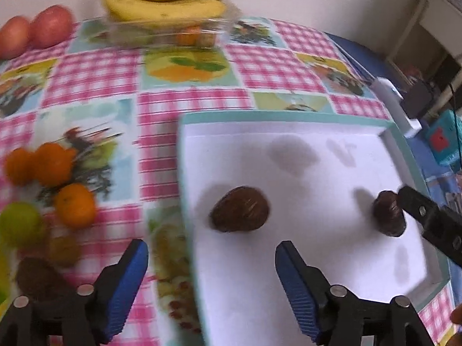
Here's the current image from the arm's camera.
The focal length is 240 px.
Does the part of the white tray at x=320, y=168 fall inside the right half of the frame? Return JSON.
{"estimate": "yes"}
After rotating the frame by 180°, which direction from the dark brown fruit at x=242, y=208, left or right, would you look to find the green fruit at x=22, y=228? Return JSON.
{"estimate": "right"}
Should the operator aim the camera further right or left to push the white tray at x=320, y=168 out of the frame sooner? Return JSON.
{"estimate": "left"}
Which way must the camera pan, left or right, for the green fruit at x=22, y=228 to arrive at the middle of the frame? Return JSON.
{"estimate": "left"}
